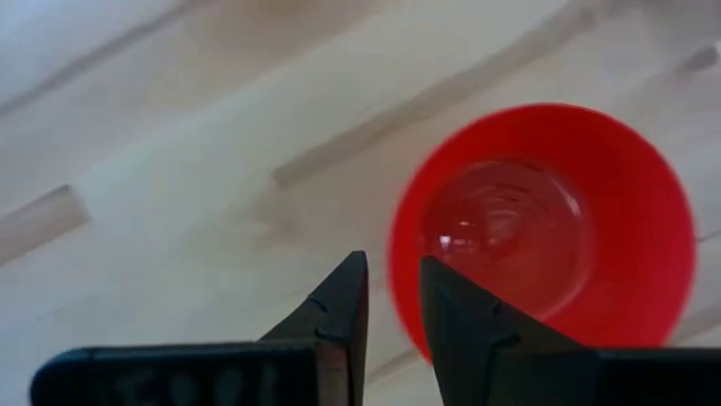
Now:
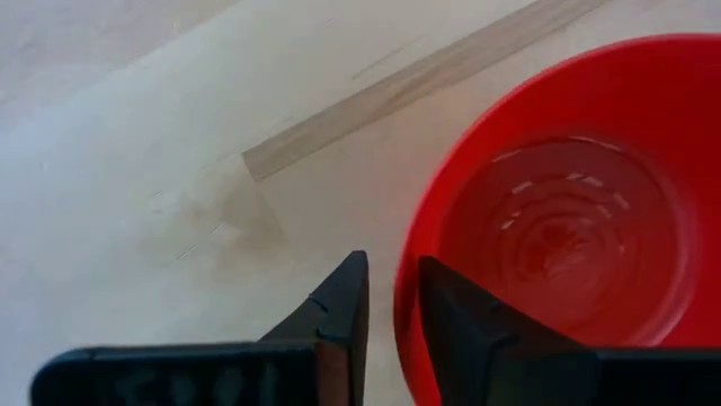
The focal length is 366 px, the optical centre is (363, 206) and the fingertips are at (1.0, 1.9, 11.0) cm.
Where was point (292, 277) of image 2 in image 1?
[300, 265]
